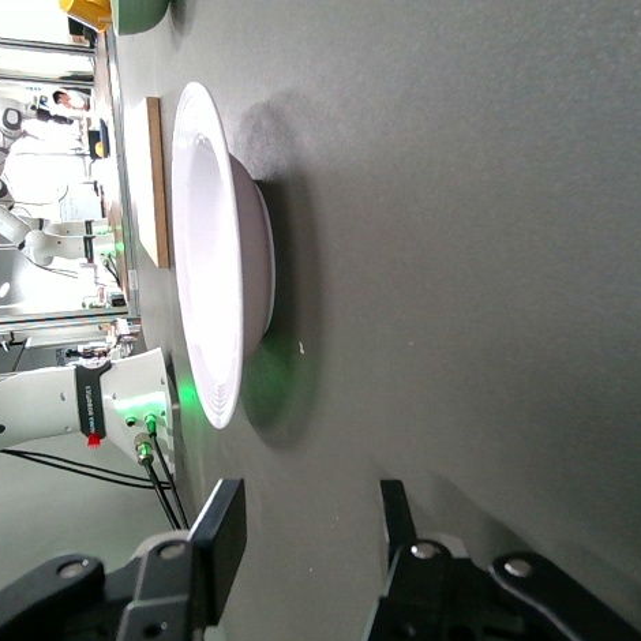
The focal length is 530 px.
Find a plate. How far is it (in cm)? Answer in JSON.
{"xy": [217, 259], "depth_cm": 40.0}
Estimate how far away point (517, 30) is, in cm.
12.7
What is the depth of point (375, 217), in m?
0.198
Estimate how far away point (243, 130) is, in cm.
34.4
